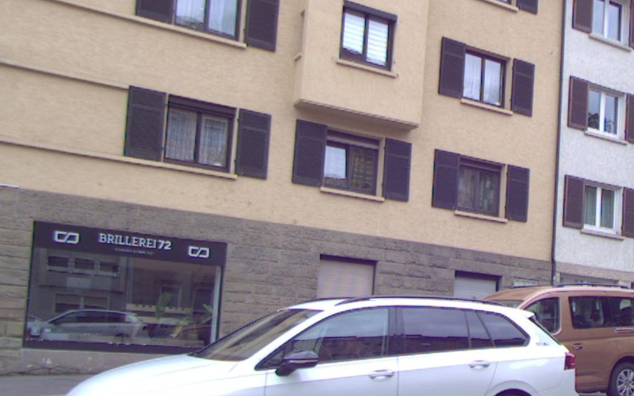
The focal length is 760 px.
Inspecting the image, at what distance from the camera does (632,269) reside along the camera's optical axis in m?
22.8

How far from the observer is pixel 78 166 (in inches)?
672

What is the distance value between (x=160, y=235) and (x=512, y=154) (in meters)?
10.1

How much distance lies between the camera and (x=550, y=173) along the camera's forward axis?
22.0m

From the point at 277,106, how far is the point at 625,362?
10.8 metres

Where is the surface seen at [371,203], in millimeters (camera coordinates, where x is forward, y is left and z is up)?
(19594, -1451, -147)

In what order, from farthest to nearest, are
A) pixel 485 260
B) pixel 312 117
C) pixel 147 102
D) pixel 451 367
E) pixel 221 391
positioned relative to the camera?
1. pixel 485 260
2. pixel 312 117
3. pixel 147 102
4. pixel 451 367
5. pixel 221 391

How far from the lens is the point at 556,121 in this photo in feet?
72.9

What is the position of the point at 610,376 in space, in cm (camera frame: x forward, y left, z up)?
(1081, -444, -258)

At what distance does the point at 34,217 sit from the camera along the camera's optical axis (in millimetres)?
16568

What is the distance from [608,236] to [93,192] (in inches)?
584

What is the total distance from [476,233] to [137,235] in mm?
8980

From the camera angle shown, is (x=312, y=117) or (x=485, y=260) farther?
(x=485, y=260)

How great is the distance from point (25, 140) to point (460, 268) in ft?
36.0

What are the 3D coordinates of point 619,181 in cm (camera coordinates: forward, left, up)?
(2309, -958, 55)

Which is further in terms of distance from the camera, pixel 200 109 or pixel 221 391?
pixel 200 109

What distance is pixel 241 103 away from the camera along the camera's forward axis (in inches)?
734

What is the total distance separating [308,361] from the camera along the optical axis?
18.6ft

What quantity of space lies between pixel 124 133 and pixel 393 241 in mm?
6899

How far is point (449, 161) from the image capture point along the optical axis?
2059cm

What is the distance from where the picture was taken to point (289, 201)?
61.5 ft

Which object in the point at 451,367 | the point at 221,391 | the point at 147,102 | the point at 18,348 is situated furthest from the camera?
the point at 147,102

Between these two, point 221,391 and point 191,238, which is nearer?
point 221,391
